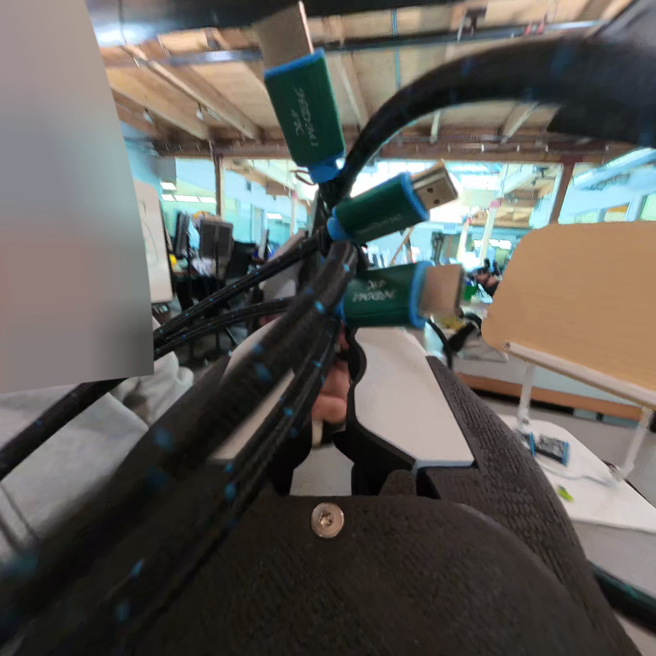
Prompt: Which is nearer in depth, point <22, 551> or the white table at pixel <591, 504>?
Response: point <22, 551>

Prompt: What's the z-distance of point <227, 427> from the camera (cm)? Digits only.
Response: 7.0

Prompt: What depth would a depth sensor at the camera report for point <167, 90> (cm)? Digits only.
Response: 424.7

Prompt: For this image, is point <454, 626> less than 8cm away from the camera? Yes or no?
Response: Yes.

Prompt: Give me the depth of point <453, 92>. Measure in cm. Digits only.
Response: 6.0

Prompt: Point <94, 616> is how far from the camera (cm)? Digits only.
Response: 4.1

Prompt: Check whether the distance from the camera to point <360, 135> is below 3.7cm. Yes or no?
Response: No.

